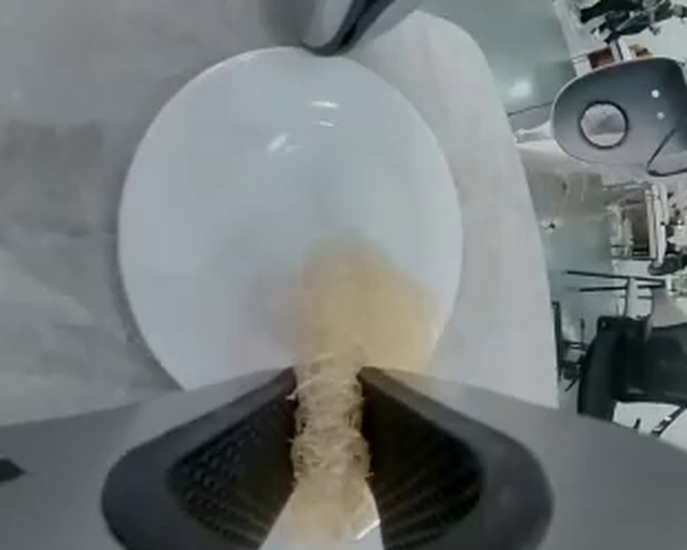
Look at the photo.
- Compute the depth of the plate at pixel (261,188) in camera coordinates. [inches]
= 5.0
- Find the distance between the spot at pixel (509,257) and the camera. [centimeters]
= 22.5
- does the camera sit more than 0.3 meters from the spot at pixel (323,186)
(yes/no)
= No
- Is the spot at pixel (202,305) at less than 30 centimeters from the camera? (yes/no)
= Yes
